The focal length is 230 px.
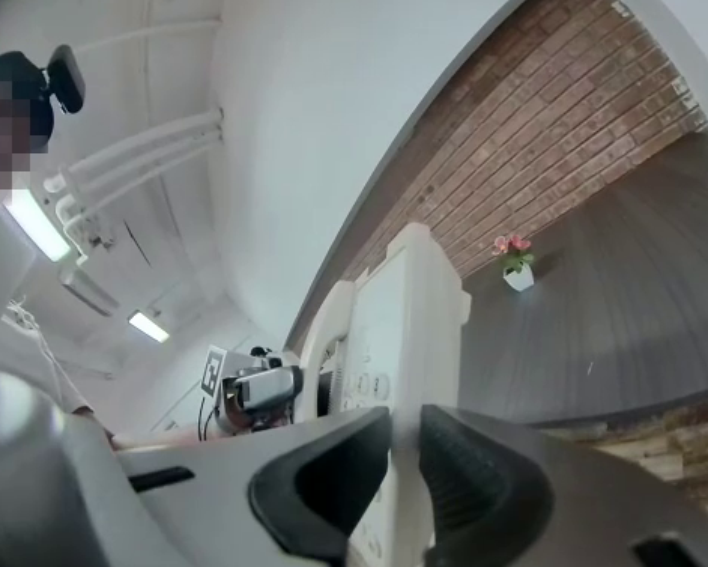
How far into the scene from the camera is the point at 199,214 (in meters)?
2.53

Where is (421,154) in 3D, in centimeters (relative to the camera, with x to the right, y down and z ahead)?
(27.5, -57.6, 90.0)

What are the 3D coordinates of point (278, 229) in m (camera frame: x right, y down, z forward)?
(-0.587, -0.417, 1.765)

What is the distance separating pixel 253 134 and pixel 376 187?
93.2 centimetres

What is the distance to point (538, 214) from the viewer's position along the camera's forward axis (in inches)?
27.23

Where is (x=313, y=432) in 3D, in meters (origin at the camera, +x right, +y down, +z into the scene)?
(-0.016, 0.052, 0.072)

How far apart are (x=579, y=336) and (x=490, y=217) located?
719mm

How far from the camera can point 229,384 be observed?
22.1 cm

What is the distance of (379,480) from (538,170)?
0.99 meters

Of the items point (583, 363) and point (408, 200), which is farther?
point (408, 200)

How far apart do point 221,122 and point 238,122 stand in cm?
28.9

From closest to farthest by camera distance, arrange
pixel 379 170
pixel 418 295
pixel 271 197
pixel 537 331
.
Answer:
1. pixel 418 295
2. pixel 537 331
3. pixel 379 170
4. pixel 271 197

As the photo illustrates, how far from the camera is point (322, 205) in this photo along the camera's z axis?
1.30m

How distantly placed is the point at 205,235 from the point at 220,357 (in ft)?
10.83

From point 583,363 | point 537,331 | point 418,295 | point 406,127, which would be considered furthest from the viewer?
point 406,127

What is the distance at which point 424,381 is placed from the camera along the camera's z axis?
0.346 ft

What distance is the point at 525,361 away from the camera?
34.5cm

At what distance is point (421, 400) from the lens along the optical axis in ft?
0.34

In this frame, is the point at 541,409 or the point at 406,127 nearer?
the point at 541,409

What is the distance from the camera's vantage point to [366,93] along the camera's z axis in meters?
0.77

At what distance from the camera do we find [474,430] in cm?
6.4

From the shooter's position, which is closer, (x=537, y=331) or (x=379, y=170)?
(x=537, y=331)

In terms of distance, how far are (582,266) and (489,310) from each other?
0.988 feet
